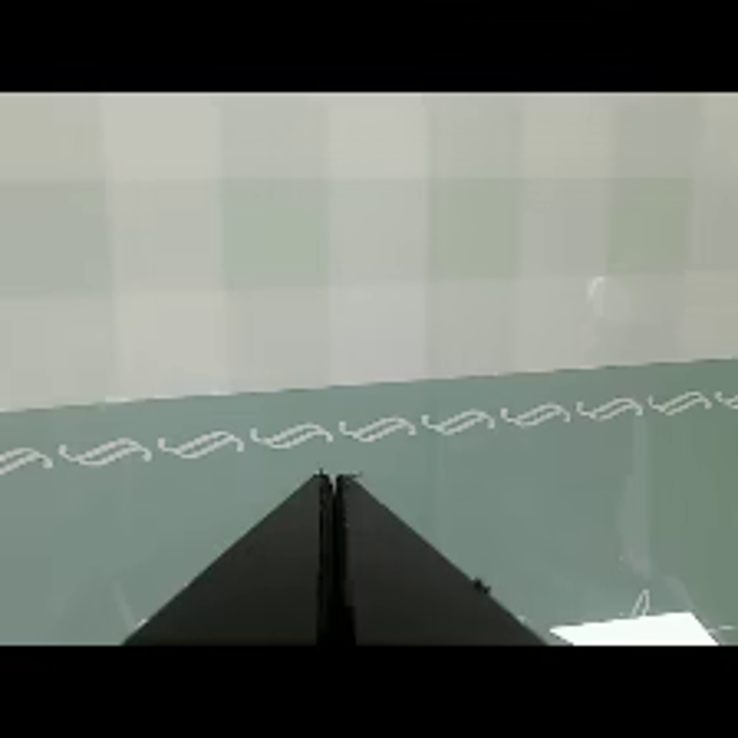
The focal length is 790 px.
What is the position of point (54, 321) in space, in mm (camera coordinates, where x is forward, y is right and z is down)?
(276, -101, -21)

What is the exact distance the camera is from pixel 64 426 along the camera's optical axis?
284 mm

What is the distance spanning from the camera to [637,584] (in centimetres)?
36.1

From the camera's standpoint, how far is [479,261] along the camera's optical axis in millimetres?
311

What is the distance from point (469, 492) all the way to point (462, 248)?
101 mm

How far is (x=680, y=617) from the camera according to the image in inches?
14.60

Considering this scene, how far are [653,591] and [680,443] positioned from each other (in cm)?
7.1

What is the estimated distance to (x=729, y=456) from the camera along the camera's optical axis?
0.361 metres

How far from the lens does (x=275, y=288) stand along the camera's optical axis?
29.3 centimetres

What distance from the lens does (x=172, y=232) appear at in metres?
0.280

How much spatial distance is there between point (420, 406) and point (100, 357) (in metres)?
0.124

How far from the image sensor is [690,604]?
371 mm

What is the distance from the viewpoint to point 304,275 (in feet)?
0.968

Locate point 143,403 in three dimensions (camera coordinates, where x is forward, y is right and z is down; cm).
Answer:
(28.9, -7.3, 0.8)

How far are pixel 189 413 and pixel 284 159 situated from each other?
0.099 m

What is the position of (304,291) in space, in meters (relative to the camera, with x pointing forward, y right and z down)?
(0.296, -0.015, -0.034)

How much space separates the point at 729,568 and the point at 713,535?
0.021 m

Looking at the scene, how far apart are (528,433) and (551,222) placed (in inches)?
3.42
